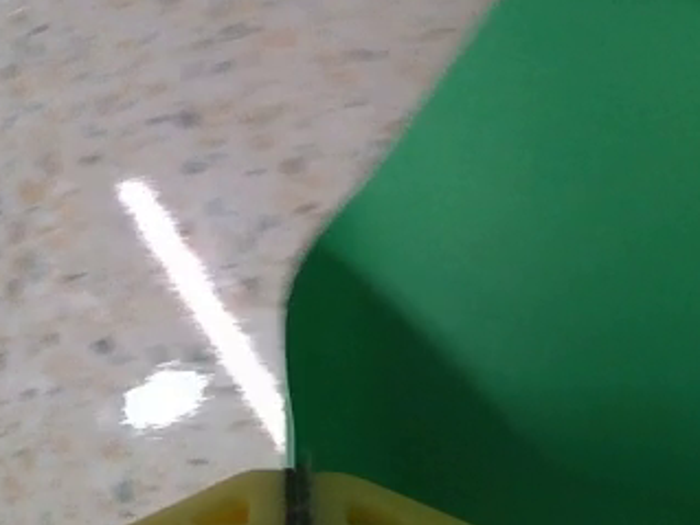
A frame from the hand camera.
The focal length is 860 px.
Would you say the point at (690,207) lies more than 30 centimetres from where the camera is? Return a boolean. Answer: False
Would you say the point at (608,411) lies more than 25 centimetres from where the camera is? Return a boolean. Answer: False
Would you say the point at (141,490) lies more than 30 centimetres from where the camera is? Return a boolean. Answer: False
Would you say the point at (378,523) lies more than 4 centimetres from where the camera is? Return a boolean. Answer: True
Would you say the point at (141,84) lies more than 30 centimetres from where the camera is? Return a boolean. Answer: False
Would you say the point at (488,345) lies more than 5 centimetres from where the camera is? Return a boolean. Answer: True
